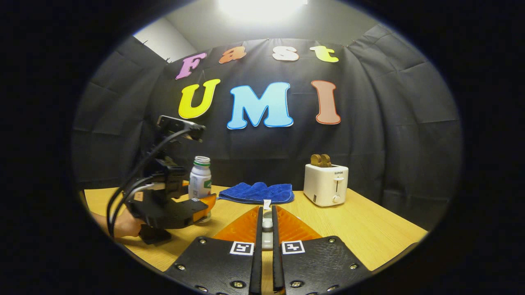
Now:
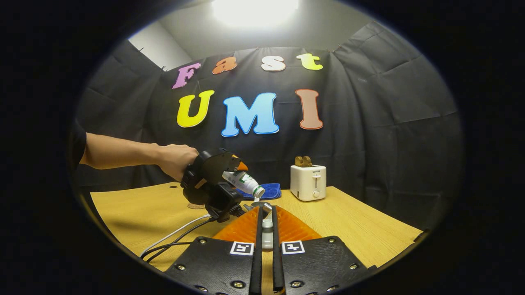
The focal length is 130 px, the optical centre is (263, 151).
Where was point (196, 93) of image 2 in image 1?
[200, 82]
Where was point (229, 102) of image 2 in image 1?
[236, 91]
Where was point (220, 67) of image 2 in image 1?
[227, 56]
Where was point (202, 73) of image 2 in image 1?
[208, 63]
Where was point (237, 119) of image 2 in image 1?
[245, 109]
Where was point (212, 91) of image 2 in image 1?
[218, 80]
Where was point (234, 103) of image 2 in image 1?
[242, 93]
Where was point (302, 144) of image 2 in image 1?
[318, 140]
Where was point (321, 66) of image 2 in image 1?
[337, 59]
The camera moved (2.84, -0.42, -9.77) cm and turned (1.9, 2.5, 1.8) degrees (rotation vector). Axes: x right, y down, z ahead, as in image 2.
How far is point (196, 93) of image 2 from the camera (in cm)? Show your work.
Same point in image 1: (200, 82)
Lens distortion: too large to triangulate
Estimated depth ≈ 84.7 cm
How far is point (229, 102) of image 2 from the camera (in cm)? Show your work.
Same point in image 1: (236, 91)
Lens distortion: too large to triangulate
Estimated depth ≈ 82.1 cm
